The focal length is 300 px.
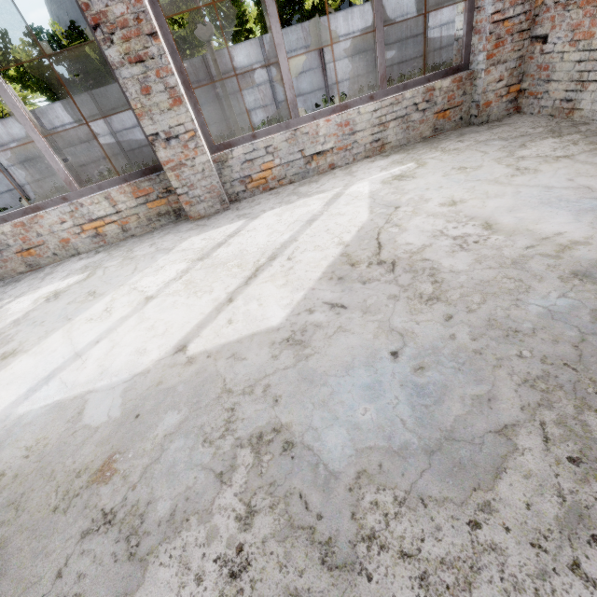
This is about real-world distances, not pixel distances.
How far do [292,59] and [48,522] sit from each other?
19.4 meters

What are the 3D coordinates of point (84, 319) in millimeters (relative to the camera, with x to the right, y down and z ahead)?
(-2139, 210, 2982)

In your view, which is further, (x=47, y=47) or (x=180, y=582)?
(x=47, y=47)

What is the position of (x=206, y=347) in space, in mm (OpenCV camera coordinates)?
(-684, 364, 2221)

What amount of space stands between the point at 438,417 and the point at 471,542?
0.47 m

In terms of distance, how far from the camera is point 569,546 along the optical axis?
1013 millimetres

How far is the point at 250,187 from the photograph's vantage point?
446 centimetres

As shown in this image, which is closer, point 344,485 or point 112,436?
point 344,485

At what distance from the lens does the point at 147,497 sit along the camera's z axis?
1.49 metres

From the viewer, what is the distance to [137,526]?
54.9 inches

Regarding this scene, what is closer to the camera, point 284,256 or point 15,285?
point 284,256

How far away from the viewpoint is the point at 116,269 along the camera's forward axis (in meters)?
3.74

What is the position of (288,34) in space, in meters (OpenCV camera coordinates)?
(-0.49, -13.10, 14.84)

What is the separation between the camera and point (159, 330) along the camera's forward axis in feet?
8.30

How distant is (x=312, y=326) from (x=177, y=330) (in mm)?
1150

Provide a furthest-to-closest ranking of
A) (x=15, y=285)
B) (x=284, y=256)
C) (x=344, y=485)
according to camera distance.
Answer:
1. (x=15, y=285)
2. (x=284, y=256)
3. (x=344, y=485)

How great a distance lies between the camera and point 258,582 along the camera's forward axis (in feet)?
3.73

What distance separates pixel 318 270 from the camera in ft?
8.59

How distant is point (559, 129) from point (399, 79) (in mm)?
16380

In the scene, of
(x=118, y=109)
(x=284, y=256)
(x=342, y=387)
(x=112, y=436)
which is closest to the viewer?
(x=342, y=387)

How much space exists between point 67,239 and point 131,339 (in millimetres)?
2879

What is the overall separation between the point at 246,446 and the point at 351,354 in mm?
790

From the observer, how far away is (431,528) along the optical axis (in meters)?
1.13
